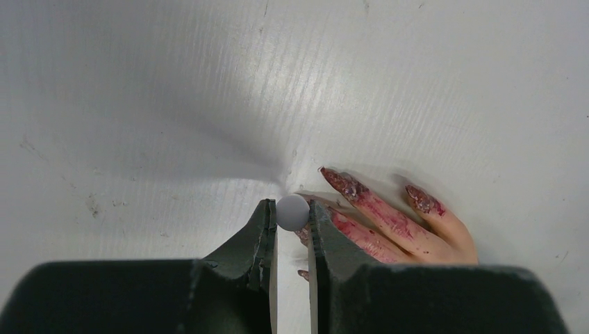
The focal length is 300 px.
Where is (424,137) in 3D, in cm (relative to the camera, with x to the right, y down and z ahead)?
(8.1, -2.1, 19.3)

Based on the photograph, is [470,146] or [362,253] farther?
[470,146]

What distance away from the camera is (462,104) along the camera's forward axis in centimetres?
19.0

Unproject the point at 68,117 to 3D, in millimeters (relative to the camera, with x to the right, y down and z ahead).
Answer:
(-98, -22, 127)

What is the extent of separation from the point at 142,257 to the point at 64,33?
0.115m

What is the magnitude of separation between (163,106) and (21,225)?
89mm

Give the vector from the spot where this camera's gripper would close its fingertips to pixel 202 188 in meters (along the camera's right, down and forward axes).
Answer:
(-0.049, -0.009, 0.011)

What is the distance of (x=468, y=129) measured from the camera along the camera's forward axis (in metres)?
0.201

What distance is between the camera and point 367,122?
174mm

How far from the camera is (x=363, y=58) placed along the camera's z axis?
0.156m

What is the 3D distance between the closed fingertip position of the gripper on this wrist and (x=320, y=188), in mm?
40

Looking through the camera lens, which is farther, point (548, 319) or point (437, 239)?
point (437, 239)

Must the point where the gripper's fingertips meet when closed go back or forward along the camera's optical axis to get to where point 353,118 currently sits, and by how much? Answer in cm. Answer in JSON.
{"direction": "forward", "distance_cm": 2.1}

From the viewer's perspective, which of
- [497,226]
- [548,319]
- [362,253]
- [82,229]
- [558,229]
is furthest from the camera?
[558,229]

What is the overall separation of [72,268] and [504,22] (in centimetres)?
22.4

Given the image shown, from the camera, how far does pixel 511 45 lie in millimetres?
182

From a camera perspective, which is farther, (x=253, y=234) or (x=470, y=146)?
(x=470, y=146)

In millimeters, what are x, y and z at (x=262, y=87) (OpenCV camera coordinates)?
(-17, -40, 146)

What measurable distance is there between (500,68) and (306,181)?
0.463ft

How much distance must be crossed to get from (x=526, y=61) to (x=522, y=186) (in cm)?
11.1

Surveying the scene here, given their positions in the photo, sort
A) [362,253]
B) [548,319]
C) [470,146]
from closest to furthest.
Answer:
[548,319], [362,253], [470,146]

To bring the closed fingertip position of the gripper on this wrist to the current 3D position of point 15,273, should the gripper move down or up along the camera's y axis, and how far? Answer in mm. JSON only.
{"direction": "down", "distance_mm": 34}

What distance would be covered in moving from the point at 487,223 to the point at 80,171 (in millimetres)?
293

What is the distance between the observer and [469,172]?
0.727 ft

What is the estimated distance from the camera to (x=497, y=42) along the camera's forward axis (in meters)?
0.178

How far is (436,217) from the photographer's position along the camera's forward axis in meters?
0.202

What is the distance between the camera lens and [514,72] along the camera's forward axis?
192 mm
